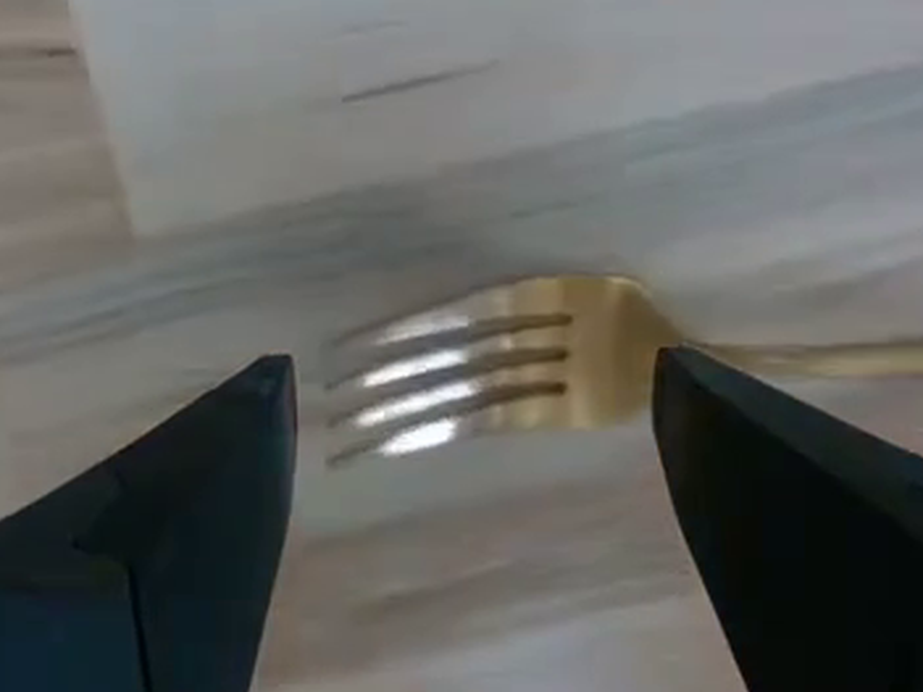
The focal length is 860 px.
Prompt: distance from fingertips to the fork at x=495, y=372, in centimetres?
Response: 3.1

